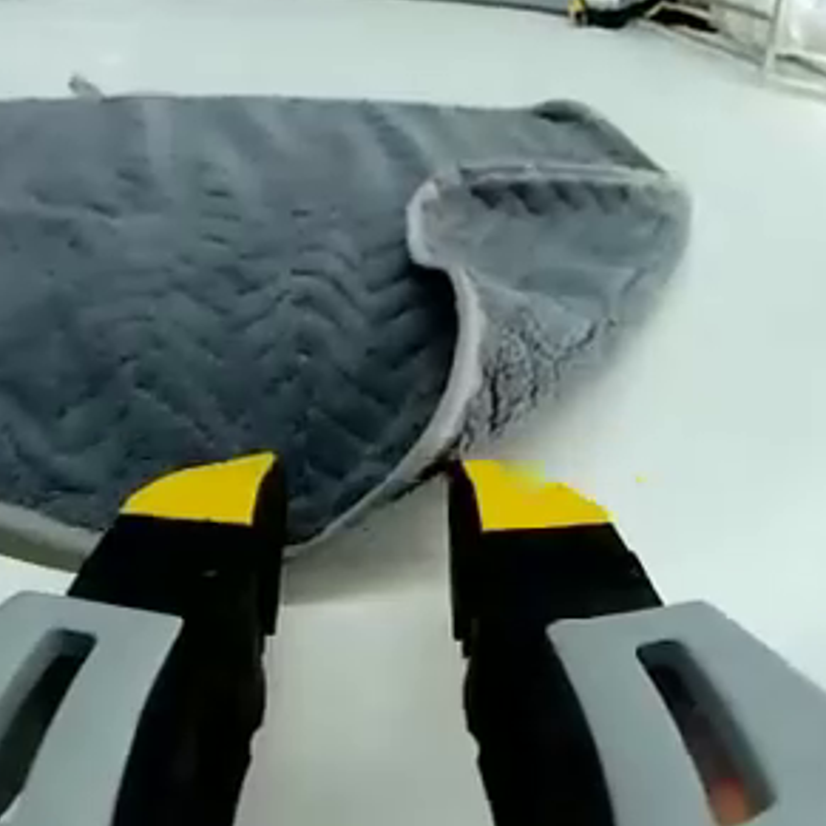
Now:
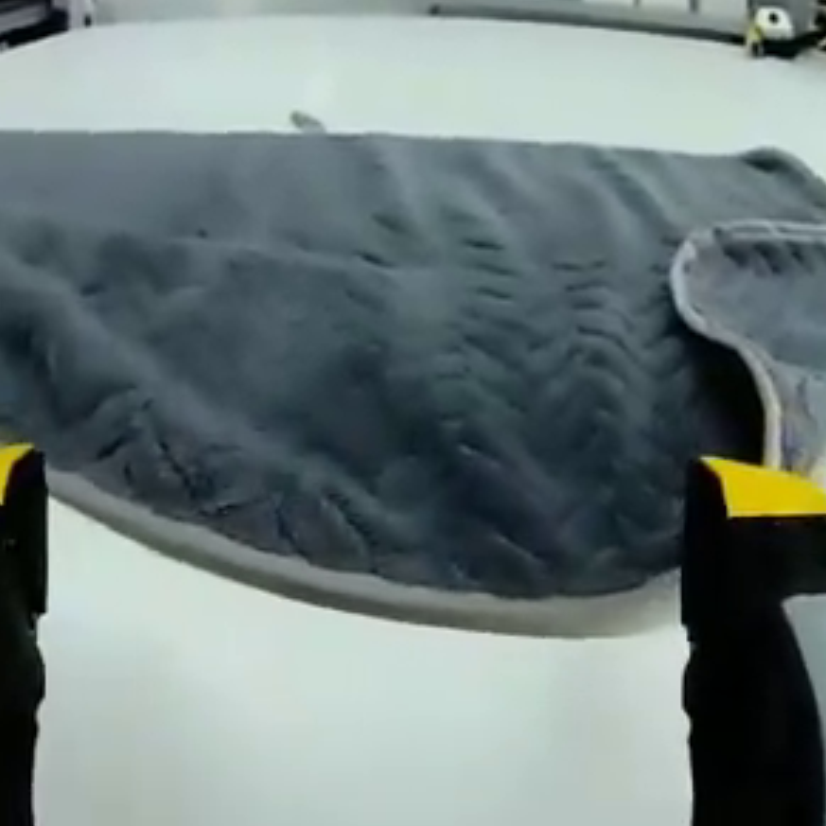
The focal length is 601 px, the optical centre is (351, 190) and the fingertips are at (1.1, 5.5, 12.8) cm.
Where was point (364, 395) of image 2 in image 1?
[62, 338]
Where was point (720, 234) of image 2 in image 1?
[468, 173]
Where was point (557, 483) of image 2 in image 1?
[236, 428]
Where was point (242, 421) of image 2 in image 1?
out of view
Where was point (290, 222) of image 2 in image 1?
[35, 178]
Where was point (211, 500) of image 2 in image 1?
out of view
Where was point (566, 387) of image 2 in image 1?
[268, 330]
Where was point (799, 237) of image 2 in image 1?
[563, 176]
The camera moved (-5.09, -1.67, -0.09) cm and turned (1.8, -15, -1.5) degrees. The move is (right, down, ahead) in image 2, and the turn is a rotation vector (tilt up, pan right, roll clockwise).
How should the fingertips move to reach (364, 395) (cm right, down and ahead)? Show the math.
Same point in image 1: (62, 338)
Lens distortion: too large to triangulate
Depth by eye ≈ 18.7 cm
Right of the camera ≈ 0.4 cm
Down from the camera ≈ 6.7 cm
From the fingertips = (right, down, depth) − fingertips = (0.4, 6.7, 18.7) − (1.1, 5.5, 12.8) = (-0.7, 1.2, 5.9) cm
Would the fingertips close on that exact spot? no
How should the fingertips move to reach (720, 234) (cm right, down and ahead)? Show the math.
Same point in image 1: (468, 173)
Lens distortion: too large to triangulate
Depth by eye ≈ 23.0 cm
Right of the camera ≈ 16.3 cm
Down from the camera ≈ 1.9 cm
From the fingertips = (right, down, depth) − fingertips = (16.3, 1.9, 23.0) − (1.1, 5.5, 12.8) = (15.2, -3.6, 10.2) cm
Would the fingertips close on that exact spot? no
